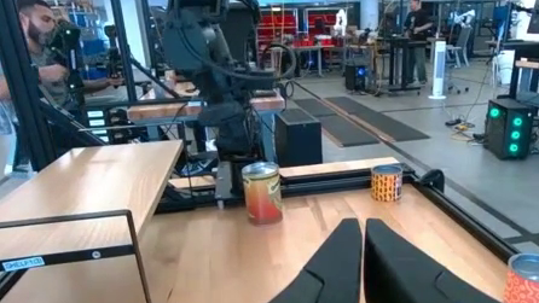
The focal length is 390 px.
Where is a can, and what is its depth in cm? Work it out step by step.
Location: (261, 180)
Edge pixels: (258, 162), (266, 223)
Span in pixels = sqrt((266 - 258)^2 + (223 - 162)^2) = 62 px
True span ≈ 11.4 cm
Depth = focal length * true span / span in pixels = 390 * 11.4 / 62 = 71.7 cm
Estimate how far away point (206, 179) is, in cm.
92.8
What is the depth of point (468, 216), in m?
0.693
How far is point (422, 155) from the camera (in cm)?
385.5
